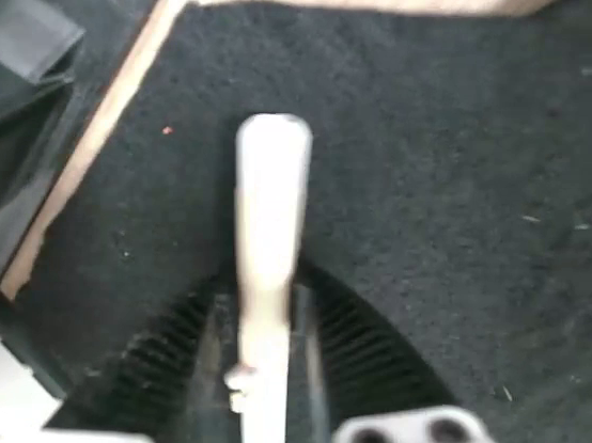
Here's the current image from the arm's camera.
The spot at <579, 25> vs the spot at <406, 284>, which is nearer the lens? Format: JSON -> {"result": "spot at <579, 25>"}
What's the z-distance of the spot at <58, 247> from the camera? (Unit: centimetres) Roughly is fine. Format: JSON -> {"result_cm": 13}
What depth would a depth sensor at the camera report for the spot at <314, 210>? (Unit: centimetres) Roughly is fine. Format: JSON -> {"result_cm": 12}
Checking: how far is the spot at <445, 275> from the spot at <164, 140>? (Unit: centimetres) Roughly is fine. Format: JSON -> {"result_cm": 8}
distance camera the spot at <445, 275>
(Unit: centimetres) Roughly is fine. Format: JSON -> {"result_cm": 13}
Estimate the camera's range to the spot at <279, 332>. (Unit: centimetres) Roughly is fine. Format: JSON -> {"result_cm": 13}
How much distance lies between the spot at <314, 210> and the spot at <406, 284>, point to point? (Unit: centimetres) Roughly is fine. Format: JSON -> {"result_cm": 3}
